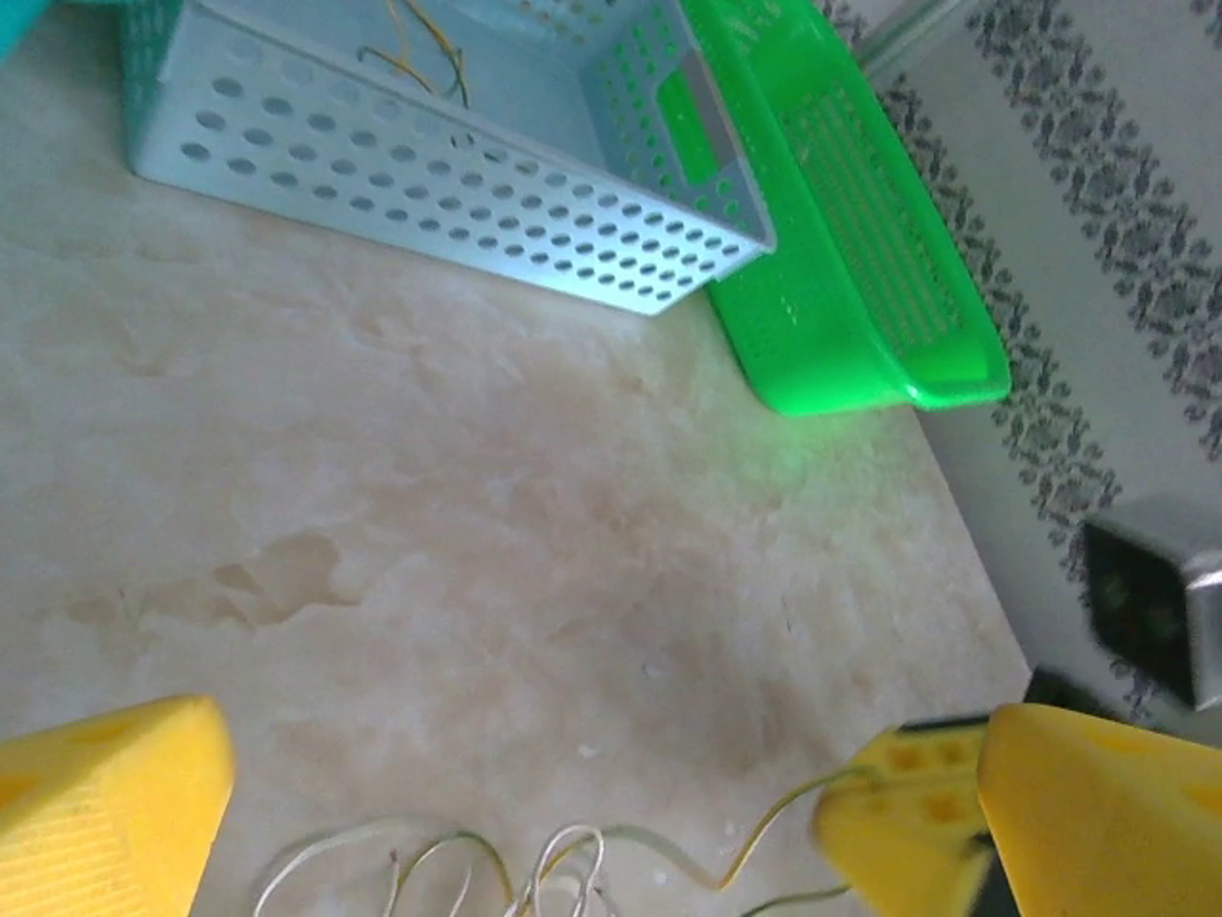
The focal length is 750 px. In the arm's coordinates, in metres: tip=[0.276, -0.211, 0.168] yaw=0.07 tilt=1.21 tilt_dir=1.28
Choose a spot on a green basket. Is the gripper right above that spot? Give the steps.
Green basket: pixel (863, 314)
Spot straight below the gripper: (186, 858)
Gap right in the image ≈ 0.225 m
Gap up in the image ≈ 0.269 m
Image right, in the arm's axes = (cos(yaw), sin(yaw)) = (cos(0.07), sin(0.07)) = (0.998, 0.070)
Image up, in the arm's axes = (-sin(yaw), cos(yaw)) = (-0.070, 0.998)
Move = gap right × image right + gap up × image up = 0.225 × (0.998, 0.070) + 0.269 × (-0.070, 0.998) = (0.206, 0.284) m
Target = tip + move = (0.276, -0.211) + (0.206, 0.284) = (0.482, 0.073) m
Distance to move = √(0.206² + 0.284²) = 0.351 m
Lined up (within 0.02 m)? 0.351 ≥ 0.02, so no
